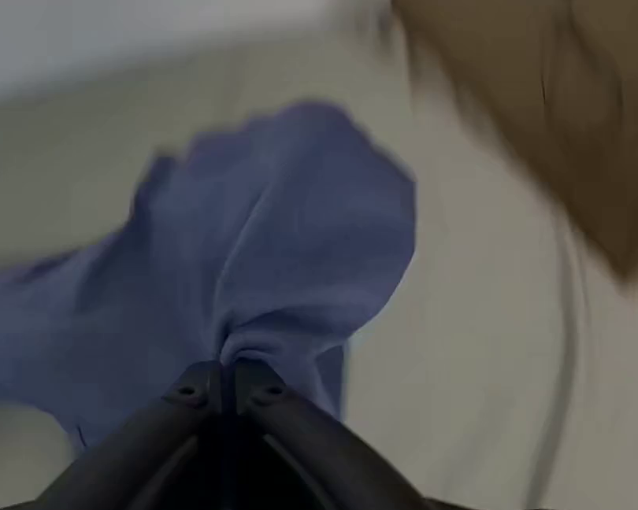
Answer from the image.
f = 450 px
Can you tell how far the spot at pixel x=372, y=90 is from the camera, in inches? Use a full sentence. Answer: The distance between the lens and the spot at pixel x=372, y=90 is 19.6 inches.
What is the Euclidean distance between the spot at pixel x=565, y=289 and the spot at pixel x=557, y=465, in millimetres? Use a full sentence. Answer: The distance separating the spot at pixel x=565, y=289 and the spot at pixel x=557, y=465 is roughly 140 millimetres.
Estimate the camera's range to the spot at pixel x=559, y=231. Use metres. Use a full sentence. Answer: Measured from the camera, the spot at pixel x=559, y=231 is 0.372 metres away.
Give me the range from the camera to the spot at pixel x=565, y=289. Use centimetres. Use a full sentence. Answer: The range from the camera to the spot at pixel x=565, y=289 is 33.8 centimetres.
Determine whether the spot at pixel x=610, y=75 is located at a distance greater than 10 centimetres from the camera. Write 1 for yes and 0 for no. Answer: 1
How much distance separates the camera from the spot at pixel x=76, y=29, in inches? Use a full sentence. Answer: The spot at pixel x=76, y=29 sits 22.8 inches from the camera.
